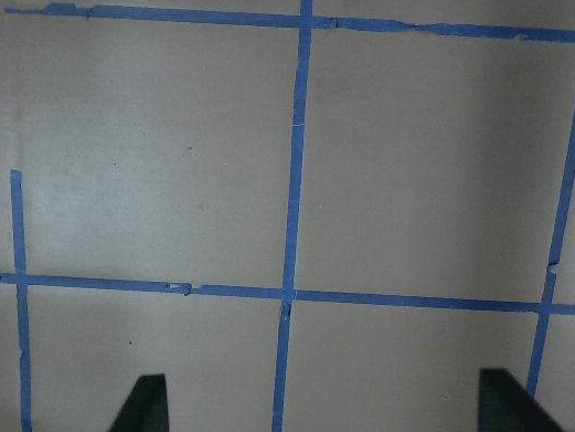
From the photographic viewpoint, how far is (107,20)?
0.418m

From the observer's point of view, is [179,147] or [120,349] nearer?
[179,147]

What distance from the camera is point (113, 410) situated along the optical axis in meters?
0.508

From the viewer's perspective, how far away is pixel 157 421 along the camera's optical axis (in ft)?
0.448

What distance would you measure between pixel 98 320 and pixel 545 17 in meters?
0.477

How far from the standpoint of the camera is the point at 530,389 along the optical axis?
0.500 m

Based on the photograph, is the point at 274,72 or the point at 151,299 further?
the point at 151,299

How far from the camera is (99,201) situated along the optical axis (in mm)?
456

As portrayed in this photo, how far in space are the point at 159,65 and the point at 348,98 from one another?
0.534 ft

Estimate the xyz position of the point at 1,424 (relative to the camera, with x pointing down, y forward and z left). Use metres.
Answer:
(0.207, 0.512, 0.284)

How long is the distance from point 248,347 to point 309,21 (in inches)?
11.83

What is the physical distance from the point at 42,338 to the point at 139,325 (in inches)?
3.72

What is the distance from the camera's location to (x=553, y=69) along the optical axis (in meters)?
0.426

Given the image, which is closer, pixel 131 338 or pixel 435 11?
pixel 435 11

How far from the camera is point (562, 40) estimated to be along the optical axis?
42.0 cm

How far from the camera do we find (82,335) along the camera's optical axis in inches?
19.22

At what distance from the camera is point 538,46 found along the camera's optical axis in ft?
1.384

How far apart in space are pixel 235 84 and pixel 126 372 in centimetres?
29.3

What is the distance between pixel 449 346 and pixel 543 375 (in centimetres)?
9.7

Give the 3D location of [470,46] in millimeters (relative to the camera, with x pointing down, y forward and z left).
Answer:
(-141, 422, -153)

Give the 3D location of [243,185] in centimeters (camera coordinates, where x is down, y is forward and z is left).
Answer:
(-2.8, 45.2, 3.9)
